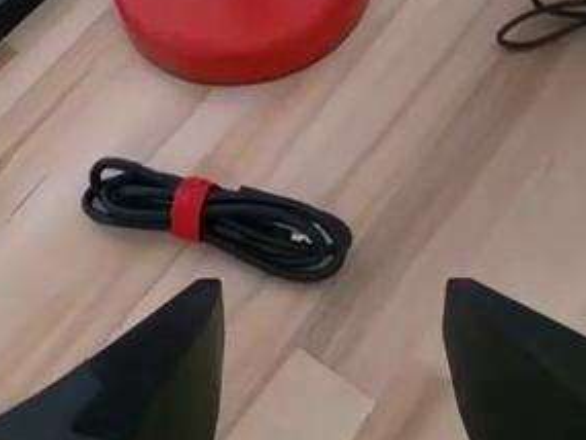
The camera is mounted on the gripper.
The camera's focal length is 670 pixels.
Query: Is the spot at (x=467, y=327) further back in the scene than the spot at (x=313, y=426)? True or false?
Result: false
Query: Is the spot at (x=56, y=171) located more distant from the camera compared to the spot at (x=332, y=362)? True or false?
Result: true
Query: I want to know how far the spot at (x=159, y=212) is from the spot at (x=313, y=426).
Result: 118 millimetres
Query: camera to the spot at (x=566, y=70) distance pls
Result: 345 millimetres
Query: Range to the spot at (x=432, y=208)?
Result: 319 millimetres
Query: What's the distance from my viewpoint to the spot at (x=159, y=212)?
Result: 310 millimetres
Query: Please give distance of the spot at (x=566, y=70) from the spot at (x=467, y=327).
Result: 290 millimetres
